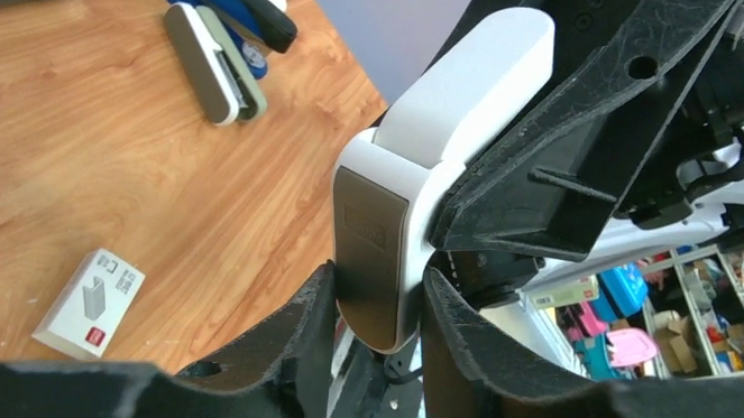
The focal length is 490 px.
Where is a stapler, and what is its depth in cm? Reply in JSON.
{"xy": [224, 84], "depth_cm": 38.8}
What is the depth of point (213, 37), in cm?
40.1
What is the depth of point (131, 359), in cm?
27.8
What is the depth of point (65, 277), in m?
0.266
